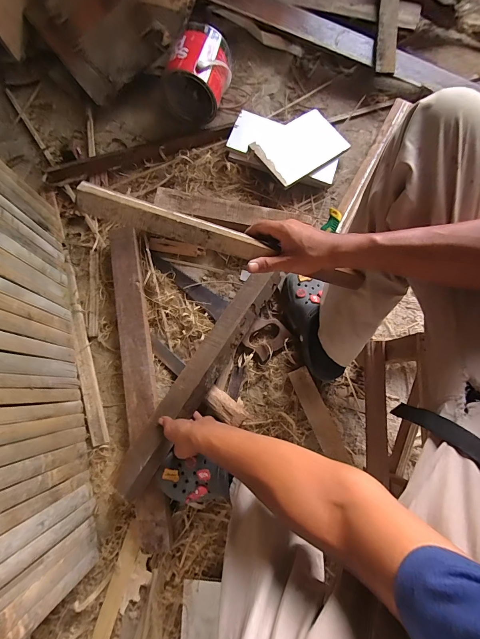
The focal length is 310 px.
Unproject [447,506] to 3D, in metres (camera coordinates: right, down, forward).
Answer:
(0.201, 0.181, 0.305)

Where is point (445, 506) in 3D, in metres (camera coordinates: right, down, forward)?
(0.199, 0.181, 0.305)

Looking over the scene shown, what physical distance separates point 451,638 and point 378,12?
4.162 feet

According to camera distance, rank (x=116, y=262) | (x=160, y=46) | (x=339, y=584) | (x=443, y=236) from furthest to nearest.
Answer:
1. (x=160, y=46)
2. (x=116, y=262)
3. (x=443, y=236)
4. (x=339, y=584)

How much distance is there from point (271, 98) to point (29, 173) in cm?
71.4

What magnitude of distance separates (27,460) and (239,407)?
0.374m

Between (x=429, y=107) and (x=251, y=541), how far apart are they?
0.603 m

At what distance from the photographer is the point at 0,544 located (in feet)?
1.327

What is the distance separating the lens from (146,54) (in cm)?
82.7

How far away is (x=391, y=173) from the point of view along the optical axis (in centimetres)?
43.4

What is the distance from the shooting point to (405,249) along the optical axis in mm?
376

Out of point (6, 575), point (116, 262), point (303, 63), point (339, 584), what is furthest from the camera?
point (303, 63)

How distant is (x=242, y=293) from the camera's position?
27.98 inches

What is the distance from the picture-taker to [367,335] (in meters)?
0.564

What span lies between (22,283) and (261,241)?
447 millimetres

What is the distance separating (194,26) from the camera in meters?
0.749

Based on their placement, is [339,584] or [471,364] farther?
[471,364]

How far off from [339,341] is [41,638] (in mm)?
758

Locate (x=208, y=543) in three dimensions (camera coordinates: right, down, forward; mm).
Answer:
(-63, 438, 614)

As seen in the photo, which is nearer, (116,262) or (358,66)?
(116,262)

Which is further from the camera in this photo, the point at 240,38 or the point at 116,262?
the point at 240,38

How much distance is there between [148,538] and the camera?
0.589 m

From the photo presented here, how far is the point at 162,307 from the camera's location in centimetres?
71.9
